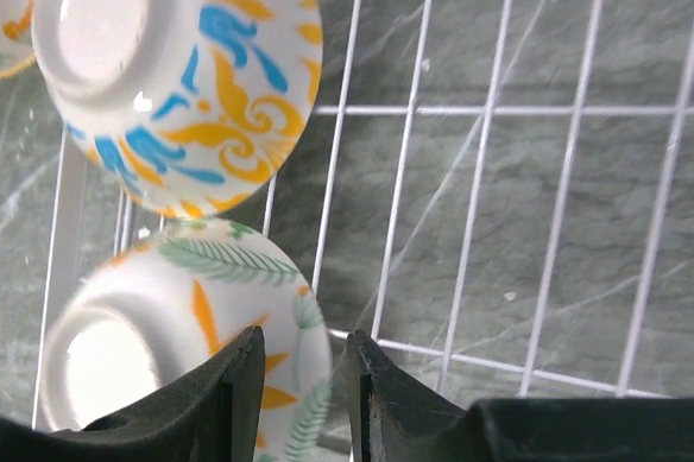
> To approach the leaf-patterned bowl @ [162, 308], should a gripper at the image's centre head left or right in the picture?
left
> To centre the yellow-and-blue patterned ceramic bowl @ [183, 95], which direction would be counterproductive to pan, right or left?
right
